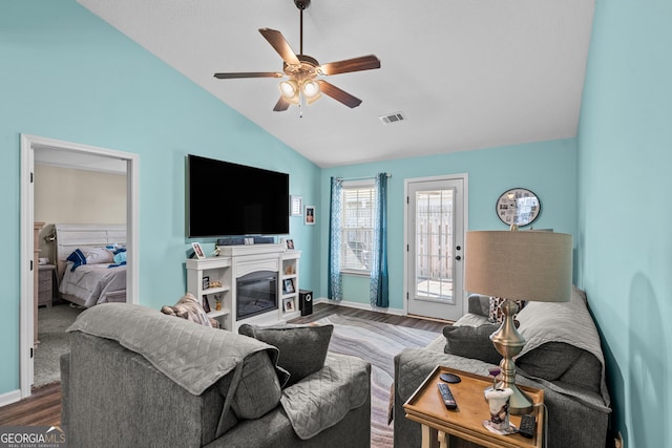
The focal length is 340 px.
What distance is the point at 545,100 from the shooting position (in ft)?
11.2

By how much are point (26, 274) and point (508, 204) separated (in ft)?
16.4

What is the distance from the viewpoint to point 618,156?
1.40 meters

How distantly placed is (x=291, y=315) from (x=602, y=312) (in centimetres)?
395

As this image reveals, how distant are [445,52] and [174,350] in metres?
3.01

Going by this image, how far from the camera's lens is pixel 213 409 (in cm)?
119

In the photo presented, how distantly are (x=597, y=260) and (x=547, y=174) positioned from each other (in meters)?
2.41

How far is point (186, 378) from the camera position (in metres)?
1.20

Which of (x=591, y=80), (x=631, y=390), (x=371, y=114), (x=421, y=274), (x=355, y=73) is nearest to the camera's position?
(x=631, y=390)

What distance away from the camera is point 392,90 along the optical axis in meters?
3.58

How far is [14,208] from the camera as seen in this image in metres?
2.66

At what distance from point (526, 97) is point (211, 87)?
3447 mm

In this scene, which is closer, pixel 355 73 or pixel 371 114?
pixel 355 73

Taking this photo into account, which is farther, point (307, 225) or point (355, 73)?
point (307, 225)

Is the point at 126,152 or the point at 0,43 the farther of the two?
the point at 126,152

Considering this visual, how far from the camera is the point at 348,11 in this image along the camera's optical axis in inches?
104

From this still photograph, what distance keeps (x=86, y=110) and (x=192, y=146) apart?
107 cm

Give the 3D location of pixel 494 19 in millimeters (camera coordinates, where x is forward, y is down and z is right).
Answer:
(2527, -1528, 1179)

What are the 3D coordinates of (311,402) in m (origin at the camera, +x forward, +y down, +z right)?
(1.41, 0.74, -0.10)

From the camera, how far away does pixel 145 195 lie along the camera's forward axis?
11.6 ft

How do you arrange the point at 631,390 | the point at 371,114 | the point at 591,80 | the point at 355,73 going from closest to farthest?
the point at 631,390 < the point at 591,80 < the point at 355,73 < the point at 371,114

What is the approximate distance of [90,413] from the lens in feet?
5.39

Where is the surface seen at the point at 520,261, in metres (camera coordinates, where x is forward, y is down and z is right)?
(1.21, 0.13, 0.66)
